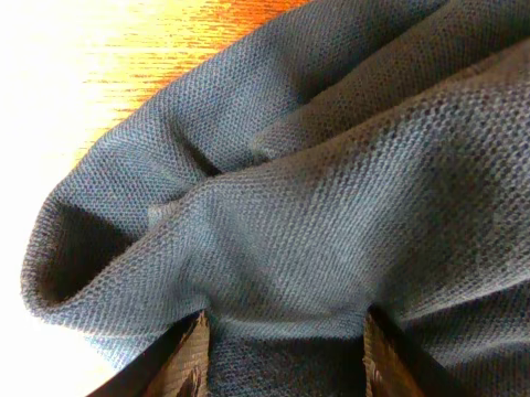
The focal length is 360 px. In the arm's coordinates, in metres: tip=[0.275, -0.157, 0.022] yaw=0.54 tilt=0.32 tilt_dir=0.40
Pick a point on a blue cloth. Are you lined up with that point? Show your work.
Blue cloth: pixel (378, 189)
Going straight down, the gripper lands at: (286, 325)
Gap right in the picture ≈ 0.017 m
Gap up in the picture ≈ 0.042 m
Picture right, in the arm's axes = (cos(yaw), sin(yaw)) = (cos(0.54), sin(0.54)) = (0.858, 0.514)
Picture up, in the arm's axes = (-sin(yaw), cos(yaw)) = (-0.514, 0.858)
Move = gap right · picture right + gap up · picture up = 0.017 · (0.858, 0.514) + 0.042 · (-0.514, 0.858) = (-0.007, 0.045) m
Target = tip + move = (0.275, -0.157) + (-0.007, 0.045) = (0.268, -0.112) m
Length of the move = √((-0.007)² + 0.045²) = 0.046 m
Lined up (within 0.02 m)? 0.046 ≥ 0.02, so no
